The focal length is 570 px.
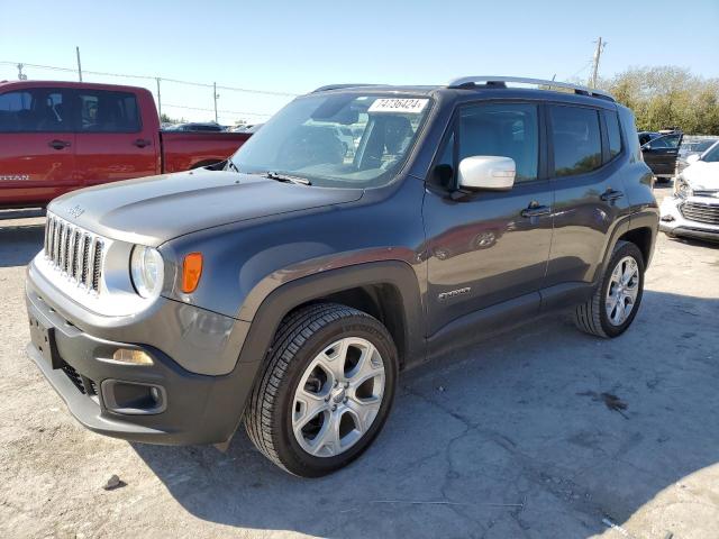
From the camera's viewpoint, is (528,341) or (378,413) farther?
(528,341)

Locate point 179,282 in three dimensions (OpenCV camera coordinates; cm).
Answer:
(-68, 5, 217)

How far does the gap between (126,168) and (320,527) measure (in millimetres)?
6723

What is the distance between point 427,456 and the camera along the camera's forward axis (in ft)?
9.54

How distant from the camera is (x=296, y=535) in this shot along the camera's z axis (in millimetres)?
2365

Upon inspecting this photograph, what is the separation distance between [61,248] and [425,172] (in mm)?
1847

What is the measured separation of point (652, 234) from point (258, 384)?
3.78m

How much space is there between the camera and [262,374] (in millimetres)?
2463

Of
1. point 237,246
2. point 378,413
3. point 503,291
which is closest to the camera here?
point 237,246

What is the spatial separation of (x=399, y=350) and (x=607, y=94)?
2983 millimetres

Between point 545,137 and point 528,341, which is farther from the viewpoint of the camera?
point 528,341

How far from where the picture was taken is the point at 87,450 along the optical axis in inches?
113

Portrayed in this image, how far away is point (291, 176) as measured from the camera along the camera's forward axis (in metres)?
3.16

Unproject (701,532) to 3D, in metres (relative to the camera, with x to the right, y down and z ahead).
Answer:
(1.44, 1.11, 2.42)

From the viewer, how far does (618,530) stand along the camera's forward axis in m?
2.41

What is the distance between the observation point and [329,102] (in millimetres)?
3697

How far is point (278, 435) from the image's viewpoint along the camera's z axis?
248cm

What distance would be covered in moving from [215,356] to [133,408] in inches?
15.9

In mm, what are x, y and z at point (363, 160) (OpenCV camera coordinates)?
(22, -604, 3166)

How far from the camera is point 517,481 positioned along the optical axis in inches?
107

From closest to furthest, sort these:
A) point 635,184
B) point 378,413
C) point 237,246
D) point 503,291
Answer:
point 237,246 → point 378,413 → point 503,291 → point 635,184

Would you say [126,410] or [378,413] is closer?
[126,410]

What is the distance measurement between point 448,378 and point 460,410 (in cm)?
44
